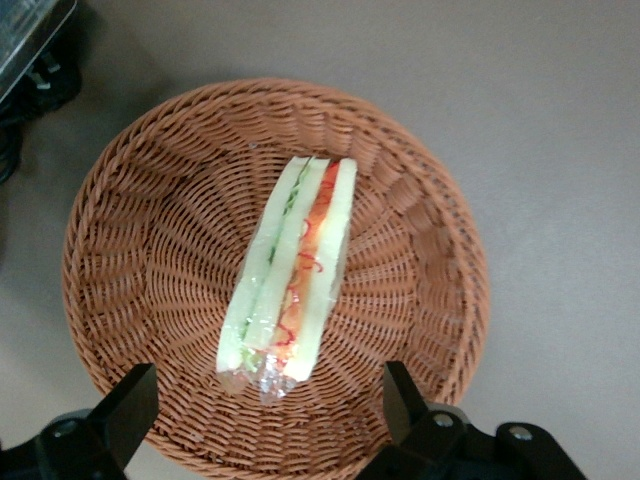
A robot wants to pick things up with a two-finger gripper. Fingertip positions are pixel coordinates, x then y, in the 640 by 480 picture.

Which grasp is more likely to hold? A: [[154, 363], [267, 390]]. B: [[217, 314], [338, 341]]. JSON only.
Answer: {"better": "B", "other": "slips"}

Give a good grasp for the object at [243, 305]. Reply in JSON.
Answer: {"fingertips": [[211, 293], [345, 339]]}

